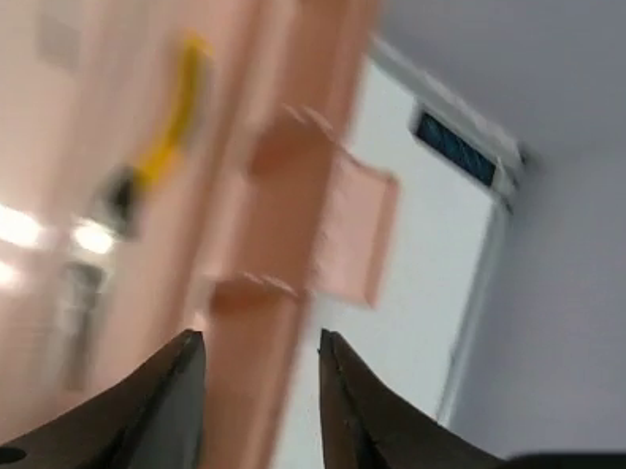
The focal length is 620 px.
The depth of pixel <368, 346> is 50.5cm.
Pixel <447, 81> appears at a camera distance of 59.6cm.
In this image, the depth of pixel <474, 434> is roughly 54.4cm.
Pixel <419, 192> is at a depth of 55.7cm.
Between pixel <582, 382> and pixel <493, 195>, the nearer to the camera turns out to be pixel <582, 382>.
